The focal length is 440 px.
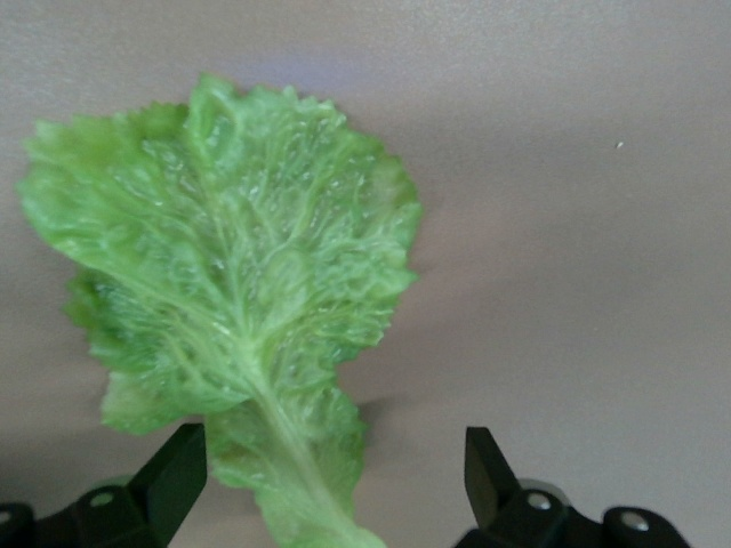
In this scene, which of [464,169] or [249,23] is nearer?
[249,23]

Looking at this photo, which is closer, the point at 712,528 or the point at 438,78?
the point at 438,78

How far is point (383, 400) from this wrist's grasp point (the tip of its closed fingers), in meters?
0.027

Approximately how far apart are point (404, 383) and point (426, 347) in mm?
18

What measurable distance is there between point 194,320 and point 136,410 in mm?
41

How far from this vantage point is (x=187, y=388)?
14.4cm

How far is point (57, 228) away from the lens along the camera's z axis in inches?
4.42

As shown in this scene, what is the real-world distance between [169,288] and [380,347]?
8.2 cm

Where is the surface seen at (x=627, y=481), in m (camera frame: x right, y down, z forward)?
(0.140, 0.111, 0.236)

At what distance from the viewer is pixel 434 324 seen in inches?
6.99

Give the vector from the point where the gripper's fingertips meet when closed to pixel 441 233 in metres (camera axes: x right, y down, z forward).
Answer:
(0.038, -0.076, 0.001)

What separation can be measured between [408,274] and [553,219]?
0.067 m

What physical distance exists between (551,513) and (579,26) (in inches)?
6.03

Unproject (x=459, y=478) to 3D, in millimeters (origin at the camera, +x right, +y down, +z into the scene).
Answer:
(43, 96, 208)

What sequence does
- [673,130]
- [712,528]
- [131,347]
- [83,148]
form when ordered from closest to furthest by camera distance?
[83,148], [131,347], [673,130], [712,528]

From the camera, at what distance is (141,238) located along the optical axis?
0.123m

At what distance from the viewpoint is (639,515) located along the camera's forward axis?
0.096 metres

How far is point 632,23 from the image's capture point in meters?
0.155

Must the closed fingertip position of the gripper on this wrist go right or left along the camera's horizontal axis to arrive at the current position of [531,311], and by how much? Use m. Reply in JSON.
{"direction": "right", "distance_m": 0.080}

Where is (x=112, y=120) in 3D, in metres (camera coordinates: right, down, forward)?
(-0.076, -0.046, 0.130)

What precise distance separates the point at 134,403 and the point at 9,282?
55mm

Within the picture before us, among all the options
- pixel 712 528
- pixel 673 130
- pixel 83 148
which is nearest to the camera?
pixel 83 148

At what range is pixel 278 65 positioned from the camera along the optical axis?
13.5 cm

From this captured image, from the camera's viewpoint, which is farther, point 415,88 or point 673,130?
point 673,130

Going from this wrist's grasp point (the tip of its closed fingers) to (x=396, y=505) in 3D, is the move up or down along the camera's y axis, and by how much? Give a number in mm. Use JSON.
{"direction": "down", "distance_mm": 47}

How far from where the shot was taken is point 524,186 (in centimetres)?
16.6

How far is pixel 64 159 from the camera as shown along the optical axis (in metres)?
0.116
